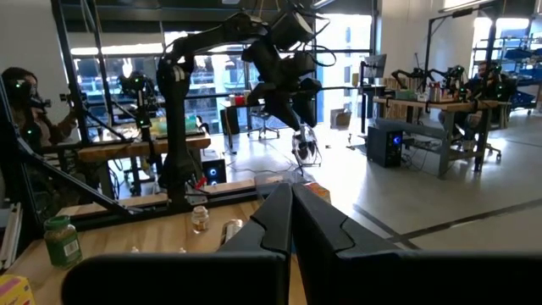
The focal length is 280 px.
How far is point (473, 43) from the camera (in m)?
3.547
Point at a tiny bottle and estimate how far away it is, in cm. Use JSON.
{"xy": [200, 213], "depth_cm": 69.9}
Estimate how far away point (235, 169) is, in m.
3.334
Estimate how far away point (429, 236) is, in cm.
203.4
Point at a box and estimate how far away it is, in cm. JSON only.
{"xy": [15, 292], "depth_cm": 37.1}
